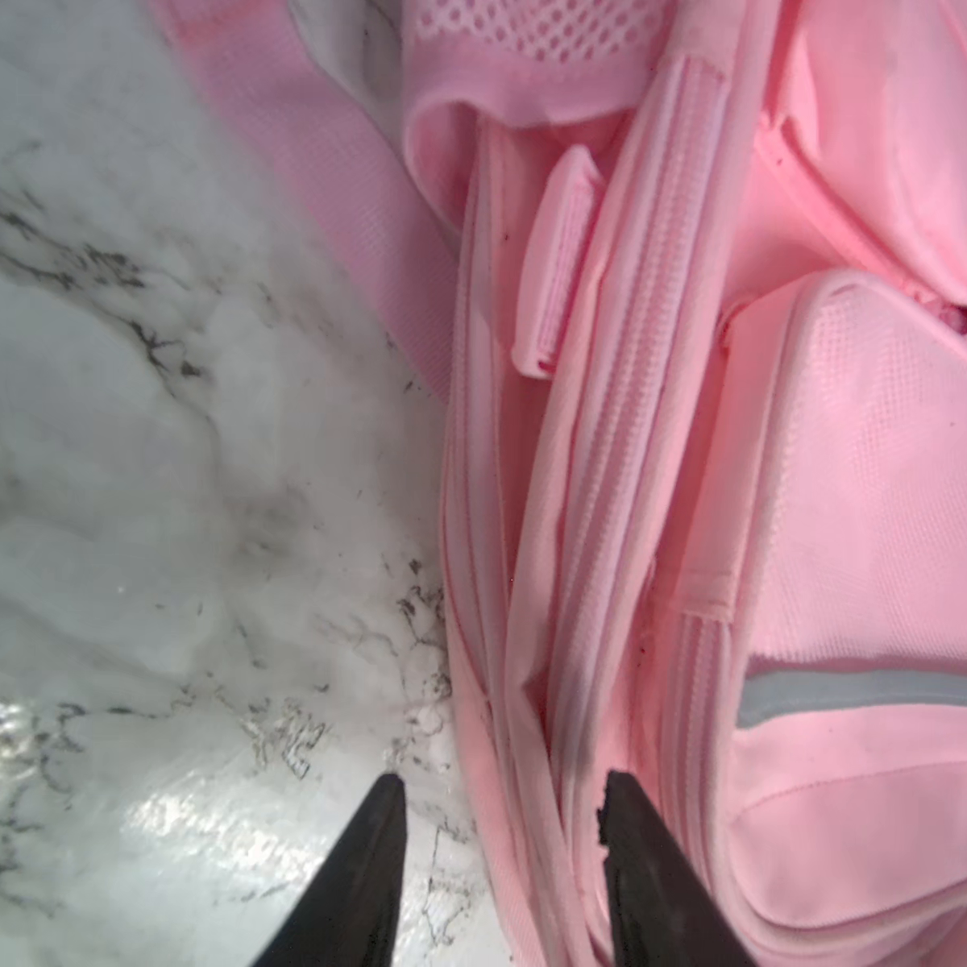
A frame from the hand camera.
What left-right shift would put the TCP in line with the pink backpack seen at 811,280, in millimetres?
66mm right
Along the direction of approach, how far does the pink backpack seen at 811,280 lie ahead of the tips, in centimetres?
5.4cm
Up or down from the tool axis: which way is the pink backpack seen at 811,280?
up
